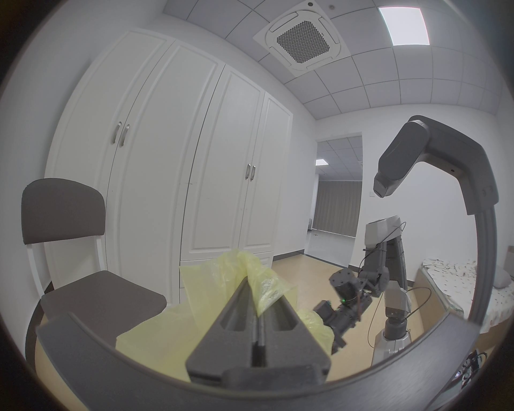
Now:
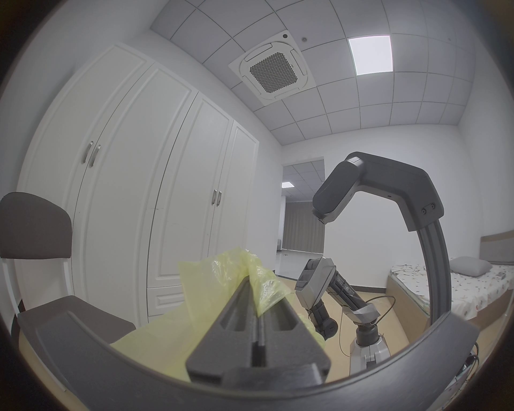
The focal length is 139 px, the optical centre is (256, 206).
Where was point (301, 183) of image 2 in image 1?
[335, 161]
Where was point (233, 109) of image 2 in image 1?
[262, 82]
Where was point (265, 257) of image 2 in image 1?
[295, 236]
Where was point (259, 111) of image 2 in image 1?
[290, 84]
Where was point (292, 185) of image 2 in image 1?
[326, 163]
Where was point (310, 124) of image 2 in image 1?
[347, 96]
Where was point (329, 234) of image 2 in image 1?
[364, 216]
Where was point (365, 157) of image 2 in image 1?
[429, 122]
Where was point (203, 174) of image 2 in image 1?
[236, 148]
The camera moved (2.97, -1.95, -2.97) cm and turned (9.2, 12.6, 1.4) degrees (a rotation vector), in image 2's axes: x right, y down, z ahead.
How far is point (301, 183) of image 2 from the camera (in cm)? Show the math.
Match in image 1: (335, 161)
Lens distortion: too large to triangulate
Depth ≈ 521.9 cm
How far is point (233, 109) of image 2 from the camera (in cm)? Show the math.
Match in image 1: (262, 82)
Lens distortion: too large to triangulate
Depth ≈ 188.2 cm
